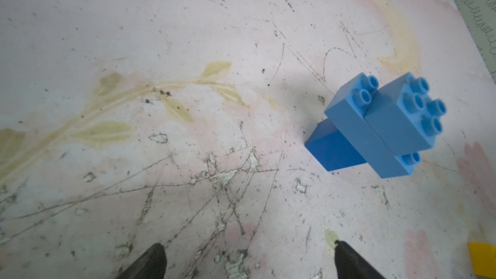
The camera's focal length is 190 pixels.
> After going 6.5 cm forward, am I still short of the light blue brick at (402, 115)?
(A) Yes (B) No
B
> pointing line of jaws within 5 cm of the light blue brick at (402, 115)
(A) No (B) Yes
A
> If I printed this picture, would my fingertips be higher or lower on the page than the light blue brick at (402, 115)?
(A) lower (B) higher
A
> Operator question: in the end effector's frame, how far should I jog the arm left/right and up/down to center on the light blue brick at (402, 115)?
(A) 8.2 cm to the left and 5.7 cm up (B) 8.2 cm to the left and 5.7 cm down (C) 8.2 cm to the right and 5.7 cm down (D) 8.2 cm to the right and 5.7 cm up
D
